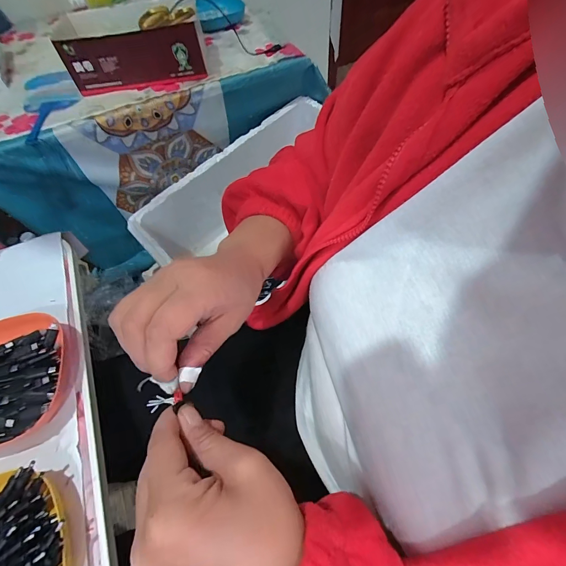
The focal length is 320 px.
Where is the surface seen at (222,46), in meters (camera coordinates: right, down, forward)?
(-0.133, -0.521, 0.716)

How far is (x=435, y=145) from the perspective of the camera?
0.19m

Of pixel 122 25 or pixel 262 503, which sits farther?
pixel 122 25

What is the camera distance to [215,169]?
71.0cm

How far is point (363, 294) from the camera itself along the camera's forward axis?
0.23 meters

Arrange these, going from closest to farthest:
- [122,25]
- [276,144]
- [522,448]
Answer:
[522,448] → [122,25] → [276,144]

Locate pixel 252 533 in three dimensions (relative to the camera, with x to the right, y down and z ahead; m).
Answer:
(-0.015, 0.120, 0.155)

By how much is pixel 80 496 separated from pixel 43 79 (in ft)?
2.52

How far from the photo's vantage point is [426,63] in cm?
20.6

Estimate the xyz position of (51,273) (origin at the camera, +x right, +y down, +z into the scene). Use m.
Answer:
(-0.305, -0.013, 0.428)

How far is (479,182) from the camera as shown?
17.8 centimetres

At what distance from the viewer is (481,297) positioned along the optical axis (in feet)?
0.59

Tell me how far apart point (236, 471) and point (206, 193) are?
2.175 feet

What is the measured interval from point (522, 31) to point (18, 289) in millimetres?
547

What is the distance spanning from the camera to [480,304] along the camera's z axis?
181mm

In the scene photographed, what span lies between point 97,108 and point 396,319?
671mm

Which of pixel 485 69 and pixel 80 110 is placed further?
pixel 80 110

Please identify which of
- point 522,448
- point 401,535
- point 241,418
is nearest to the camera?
point 522,448

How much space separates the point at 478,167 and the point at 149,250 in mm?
584

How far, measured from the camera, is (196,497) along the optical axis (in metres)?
0.15

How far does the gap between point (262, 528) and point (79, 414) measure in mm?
264

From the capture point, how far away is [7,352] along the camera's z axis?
34.2cm

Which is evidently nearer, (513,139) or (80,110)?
(513,139)
